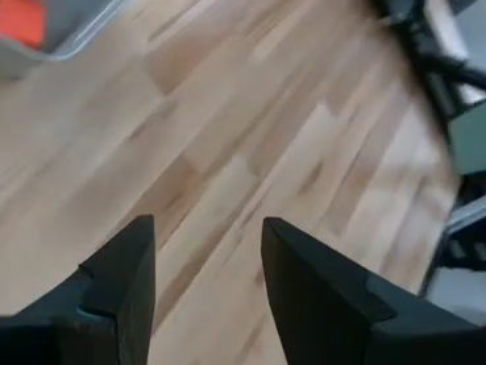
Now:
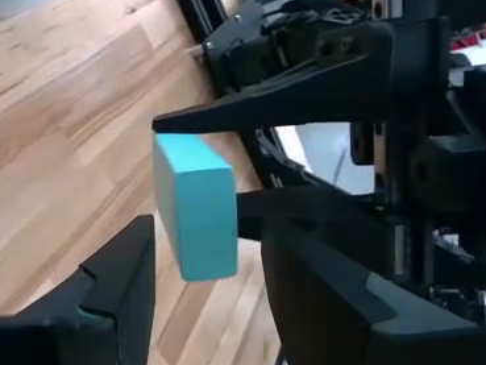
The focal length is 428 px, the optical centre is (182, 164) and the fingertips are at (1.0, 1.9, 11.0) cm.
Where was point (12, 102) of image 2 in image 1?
[203, 9]
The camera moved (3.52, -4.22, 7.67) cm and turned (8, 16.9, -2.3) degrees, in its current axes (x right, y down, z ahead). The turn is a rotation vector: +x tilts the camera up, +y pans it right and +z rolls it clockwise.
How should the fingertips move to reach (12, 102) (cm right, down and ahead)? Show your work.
In image 1: (203, 9)
Lens distortion: small
With the camera's turn undone = (203, 9) rotated by (-8, -16.9, 2.3) degrees = (81, 69)
Shift in x = 81 - 12 = 69 px
Pixels from centre = 81 - 182 = -101 px
Depth = (focal length * move right - pixels from centre * move ahead) / shift = (428 * 3.52 - (-101) * 7.67) / 69 = (1506.56 - (-774.67)) / 69 = 2281.23 / 69 = 33.1 cm
Right of the camera ≈ -13.2 cm
Down from the camera ≈ -4.9 cm
Offset = (right, down, depth) - fingertips = (-13.2, -4.9, 33.1) - (1.0, 1.9, 11.0) = (-14.2, -6.8, 22.1) cm
If I closed now, would that point be between the fingertips? no
